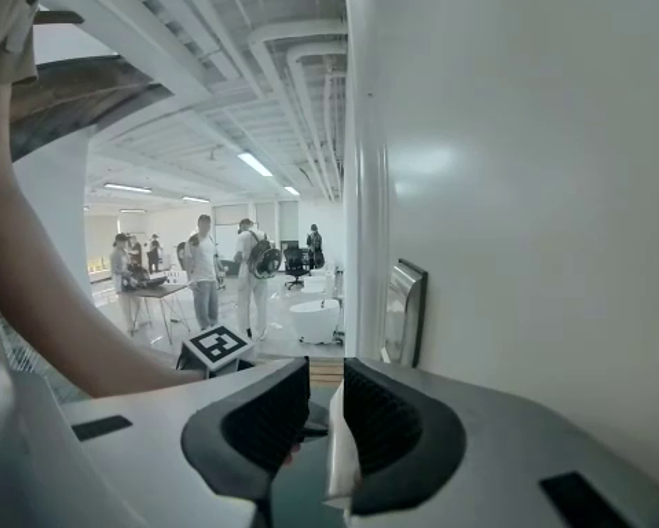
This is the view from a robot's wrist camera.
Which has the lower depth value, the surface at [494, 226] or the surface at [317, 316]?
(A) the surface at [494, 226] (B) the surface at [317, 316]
(A) the surface at [494, 226]
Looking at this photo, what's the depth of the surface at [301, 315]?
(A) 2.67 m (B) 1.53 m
(A) 2.67 m
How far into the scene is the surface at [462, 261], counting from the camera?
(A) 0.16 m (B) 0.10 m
(B) 0.10 m
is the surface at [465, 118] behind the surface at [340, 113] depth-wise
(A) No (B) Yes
(A) No
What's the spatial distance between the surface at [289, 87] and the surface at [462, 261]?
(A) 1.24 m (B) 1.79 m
(B) 1.79 m
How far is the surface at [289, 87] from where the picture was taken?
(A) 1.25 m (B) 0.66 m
(A) 1.25 m
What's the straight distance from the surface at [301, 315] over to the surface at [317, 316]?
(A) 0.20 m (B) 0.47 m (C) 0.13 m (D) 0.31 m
(A) 0.20 m
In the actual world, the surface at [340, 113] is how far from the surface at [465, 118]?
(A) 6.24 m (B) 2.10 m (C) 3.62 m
(B) 2.10 m
